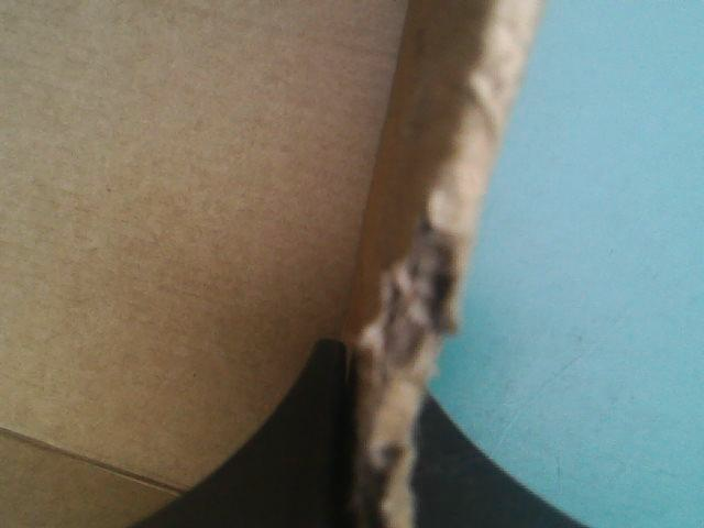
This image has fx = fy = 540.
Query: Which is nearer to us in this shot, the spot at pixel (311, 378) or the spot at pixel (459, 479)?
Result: the spot at pixel (459, 479)
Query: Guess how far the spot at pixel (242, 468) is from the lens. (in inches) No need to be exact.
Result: 3 inches
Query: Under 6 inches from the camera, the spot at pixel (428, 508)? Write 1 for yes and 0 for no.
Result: 1
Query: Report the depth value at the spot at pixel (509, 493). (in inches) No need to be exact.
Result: 3 inches
